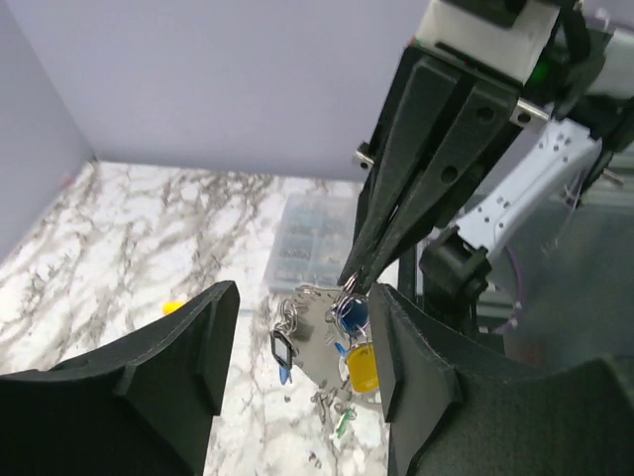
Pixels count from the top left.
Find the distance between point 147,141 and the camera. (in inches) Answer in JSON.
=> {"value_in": 33.6}
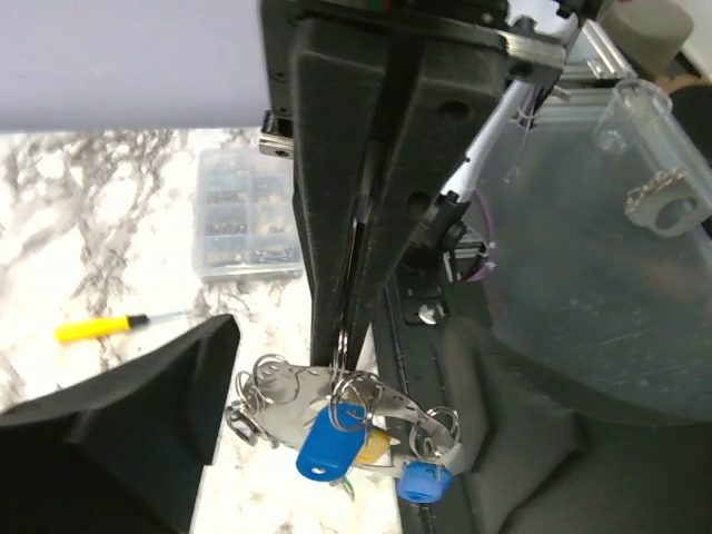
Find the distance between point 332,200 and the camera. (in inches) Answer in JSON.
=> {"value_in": 5.2}
